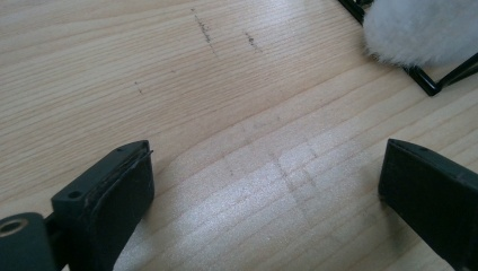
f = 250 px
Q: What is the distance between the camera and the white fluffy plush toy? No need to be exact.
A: It's 10 cm away.
